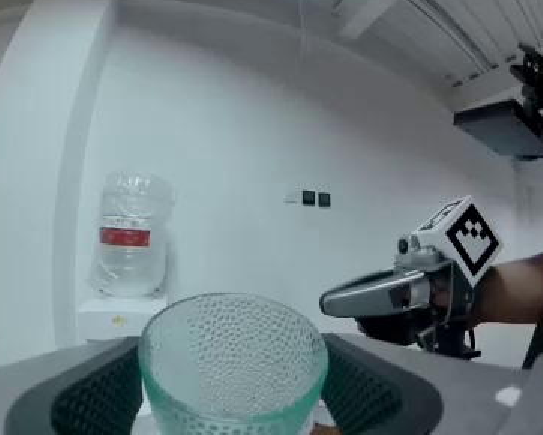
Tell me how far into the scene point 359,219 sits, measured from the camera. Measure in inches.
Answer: Around 73.6 in.
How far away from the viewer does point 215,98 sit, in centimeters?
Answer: Around 146.0 cm.
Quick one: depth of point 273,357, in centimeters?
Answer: Around 9.0 cm.
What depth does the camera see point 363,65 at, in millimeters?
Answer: Around 2040 mm.
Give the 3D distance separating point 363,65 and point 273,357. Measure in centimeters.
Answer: Around 268.9 cm.
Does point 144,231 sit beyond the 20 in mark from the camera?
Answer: Yes.
